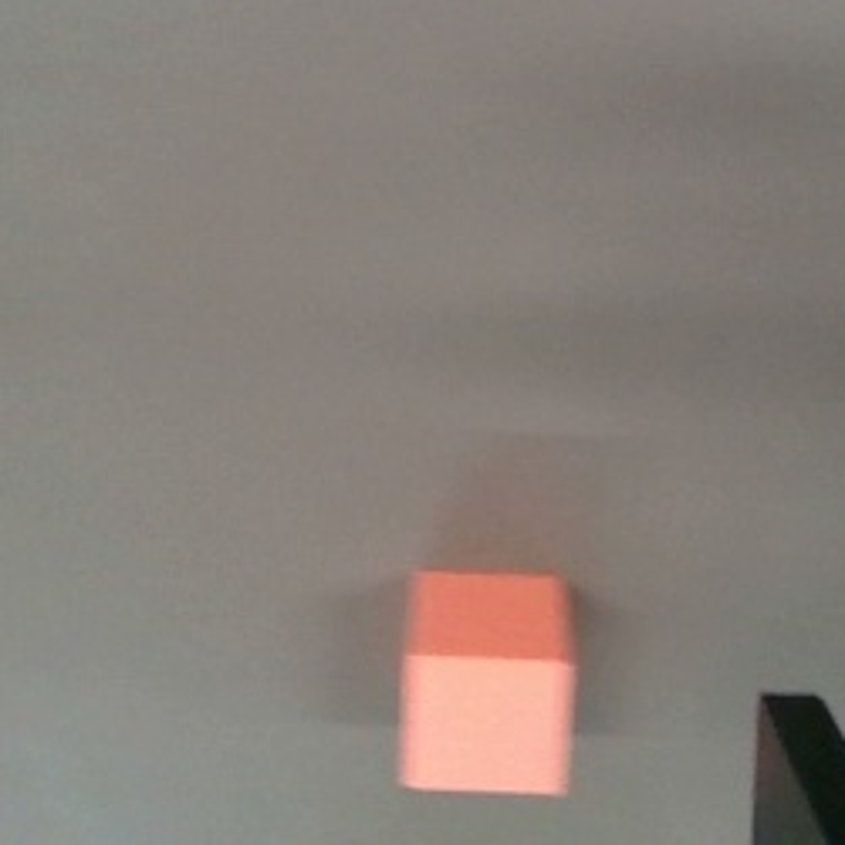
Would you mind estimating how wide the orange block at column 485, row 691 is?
65 millimetres

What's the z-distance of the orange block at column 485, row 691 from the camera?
499 millimetres

